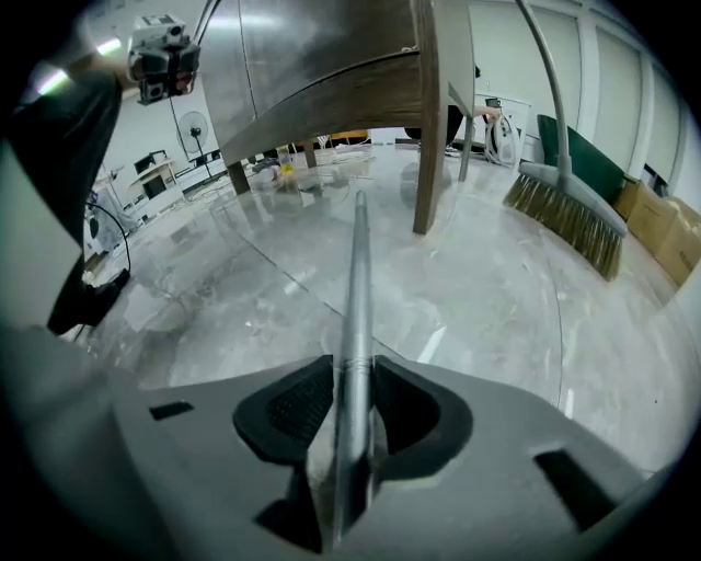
Need to know if the spot at pixel x=277, y=133 is further from the camera than the handle at x=356, y=273. Return a boolean.
True

For this image, determine the depth of the spot at pixel x=282, y=236. Roughly is fine.
26 centimeters.

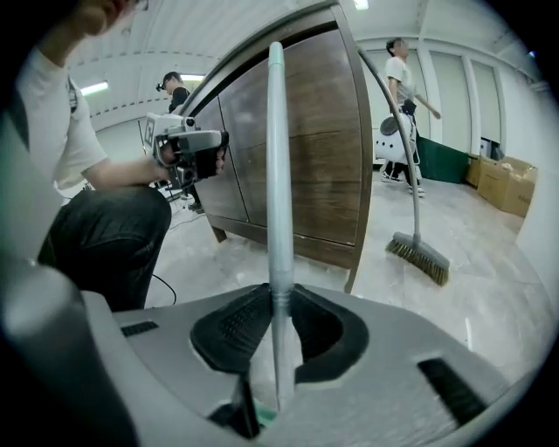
Need to know if the handle at x=278, y=183 is further from the camera than the spot at pixel x=261, y=205. Return a boolean.
False

For this image, determine the depth of the spot at pixel x=224, y=290. Roughly is fine.
48 centimeters.

